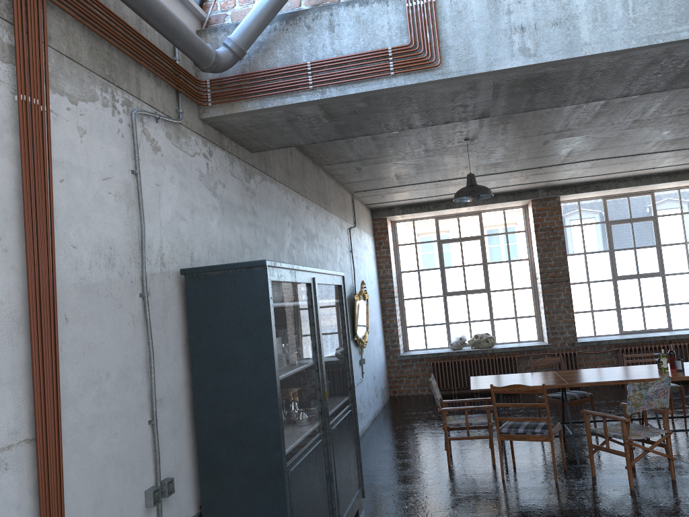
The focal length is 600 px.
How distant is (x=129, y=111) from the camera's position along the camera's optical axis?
3.42 m

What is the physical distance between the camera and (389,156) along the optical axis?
8.03m

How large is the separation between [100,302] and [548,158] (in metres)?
7.71

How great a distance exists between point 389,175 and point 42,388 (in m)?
7.31

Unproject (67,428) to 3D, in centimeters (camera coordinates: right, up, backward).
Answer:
(-122, -75, -262)

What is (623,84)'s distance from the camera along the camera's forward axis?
4.49 m

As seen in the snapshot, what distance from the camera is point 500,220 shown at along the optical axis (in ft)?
41.9

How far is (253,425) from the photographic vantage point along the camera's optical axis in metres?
3.60

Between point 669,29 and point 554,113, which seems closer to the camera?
point 669,29

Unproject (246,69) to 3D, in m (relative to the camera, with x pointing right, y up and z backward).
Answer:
(-0.71, 1.37, -4.31)

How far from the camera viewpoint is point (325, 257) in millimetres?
7871

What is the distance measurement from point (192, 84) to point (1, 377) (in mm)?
2560

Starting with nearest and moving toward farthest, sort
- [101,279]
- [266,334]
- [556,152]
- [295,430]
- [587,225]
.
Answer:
1. [101,279]
2. [266,334]
3. [295,430]
4. [556,152]
5. [587,225]

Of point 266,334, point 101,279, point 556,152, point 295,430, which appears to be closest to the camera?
point 101,279

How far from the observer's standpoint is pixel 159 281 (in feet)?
11.6

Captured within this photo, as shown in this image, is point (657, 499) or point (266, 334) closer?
point (266, 334)

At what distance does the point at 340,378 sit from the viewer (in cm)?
545

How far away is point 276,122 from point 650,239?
1016 centimetres

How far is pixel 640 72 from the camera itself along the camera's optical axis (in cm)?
426

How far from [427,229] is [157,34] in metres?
9.74

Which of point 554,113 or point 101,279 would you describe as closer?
point 101,279

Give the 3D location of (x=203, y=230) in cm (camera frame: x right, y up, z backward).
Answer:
(-100, 20, -423)

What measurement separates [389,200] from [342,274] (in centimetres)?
592
